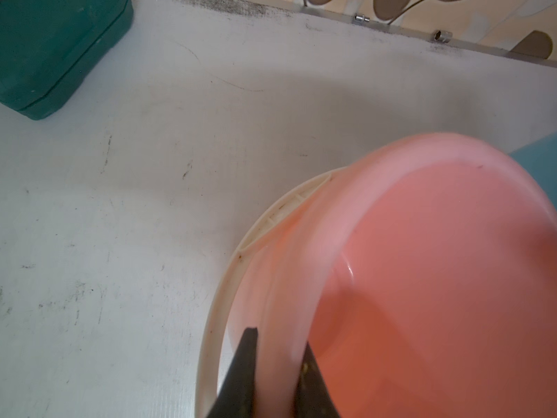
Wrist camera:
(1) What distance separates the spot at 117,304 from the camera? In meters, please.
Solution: About 0.251 m.
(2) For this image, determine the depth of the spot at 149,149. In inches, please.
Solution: About 11.4 in from the camera.
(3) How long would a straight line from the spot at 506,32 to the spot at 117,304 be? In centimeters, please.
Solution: Roughly 75.5 cm.
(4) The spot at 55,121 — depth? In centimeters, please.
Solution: The depth is 27.3 cm.
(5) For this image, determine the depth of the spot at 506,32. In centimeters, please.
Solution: I'd say 44.5 cm.
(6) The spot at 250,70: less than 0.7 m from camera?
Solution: yep
